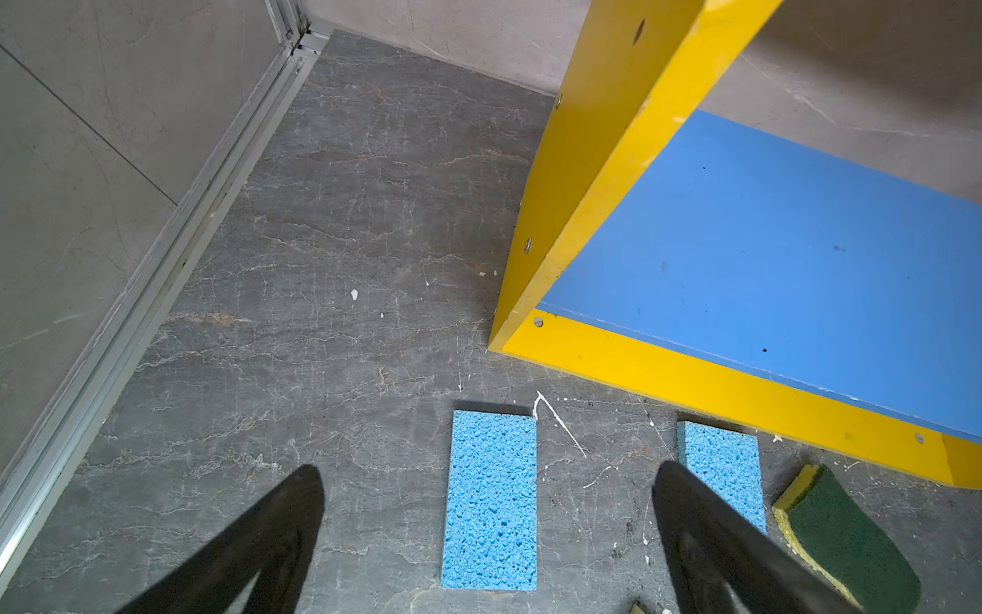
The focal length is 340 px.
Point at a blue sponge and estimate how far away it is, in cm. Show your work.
Location: (489, 540)
Endpoints: (447, 498), (536, 504)
Size in pixels = √((536 − 447)² + (504 − 498)²) = 89 px
Real size ≈ 7.4 cm
Depth = focal length × real size ÷ size in pixels = 340 × 7.4 ÷ 89 = 28.3 cm
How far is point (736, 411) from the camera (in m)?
0.348
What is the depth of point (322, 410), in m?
0.302
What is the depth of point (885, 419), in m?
0.367
